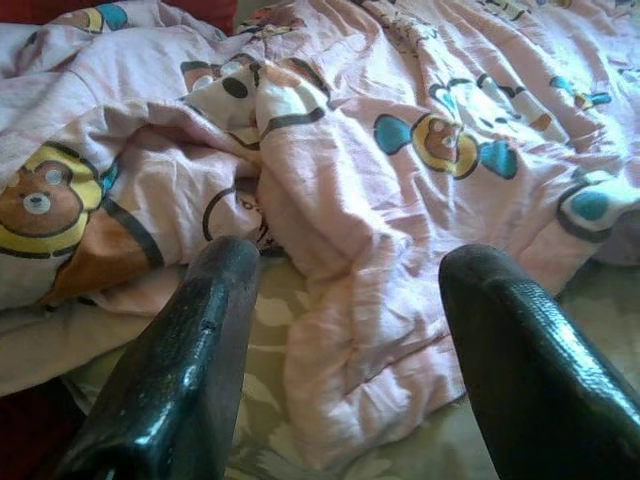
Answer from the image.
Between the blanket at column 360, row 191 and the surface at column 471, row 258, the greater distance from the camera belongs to the blanket at column 360, row 191.
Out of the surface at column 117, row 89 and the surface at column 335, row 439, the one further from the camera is the surface at column 117, row 89.
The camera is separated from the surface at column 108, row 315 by 30 centimeters.
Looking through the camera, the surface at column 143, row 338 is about 6 centimeters away.
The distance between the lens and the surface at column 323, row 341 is 27 centimeters.
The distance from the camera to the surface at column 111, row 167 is 28 centimeters.
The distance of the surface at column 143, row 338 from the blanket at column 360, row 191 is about 27 centimeters.
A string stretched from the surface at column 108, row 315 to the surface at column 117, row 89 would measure 20 centimeters.
